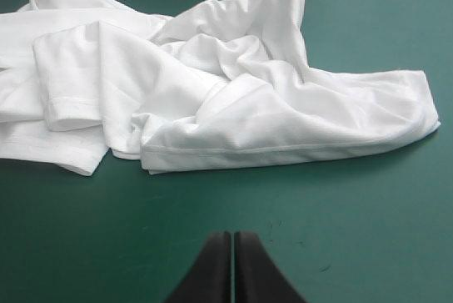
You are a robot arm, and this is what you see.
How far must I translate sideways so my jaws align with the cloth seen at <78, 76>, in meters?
left 0.133 m
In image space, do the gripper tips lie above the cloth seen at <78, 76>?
no
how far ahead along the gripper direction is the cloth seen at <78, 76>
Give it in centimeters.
26.7 cm
